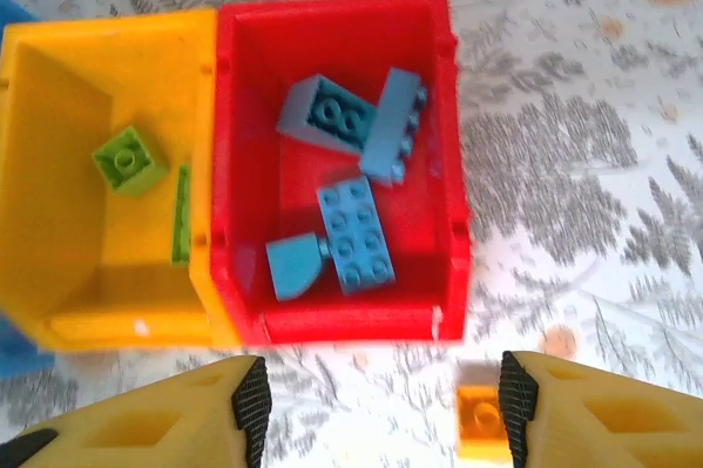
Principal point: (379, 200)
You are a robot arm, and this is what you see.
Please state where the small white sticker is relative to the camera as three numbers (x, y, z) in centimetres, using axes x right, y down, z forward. -13.1, 7.0, 25.0
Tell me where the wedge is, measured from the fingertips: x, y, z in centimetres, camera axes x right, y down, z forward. -4.8, 0.2, 16.1
